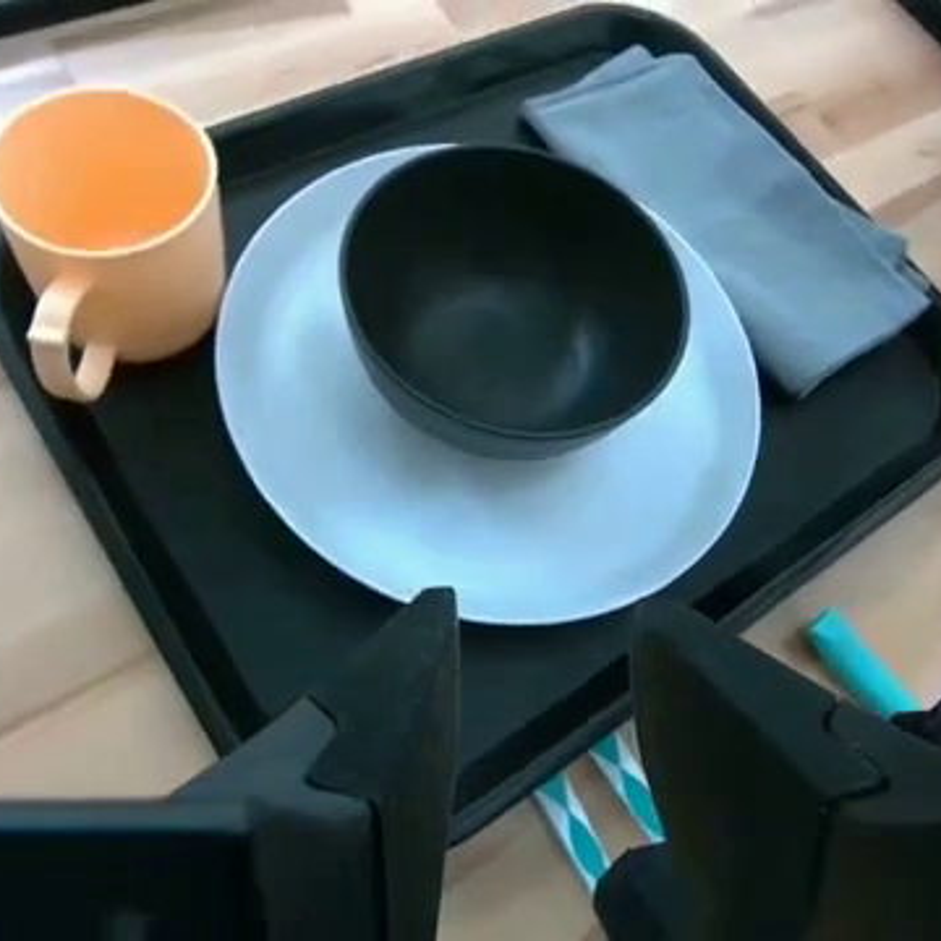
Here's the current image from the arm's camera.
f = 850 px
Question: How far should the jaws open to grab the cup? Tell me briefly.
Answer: About 0.076 m across.

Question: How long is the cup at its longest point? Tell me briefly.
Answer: Best guess, 0.112 m.

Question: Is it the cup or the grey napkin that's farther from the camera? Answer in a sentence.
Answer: The grey napkin is the more distant one.

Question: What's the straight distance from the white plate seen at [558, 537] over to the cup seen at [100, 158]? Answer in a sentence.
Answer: It's about 0.259 m.

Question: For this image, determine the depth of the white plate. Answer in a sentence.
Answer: That's 0.389 m.

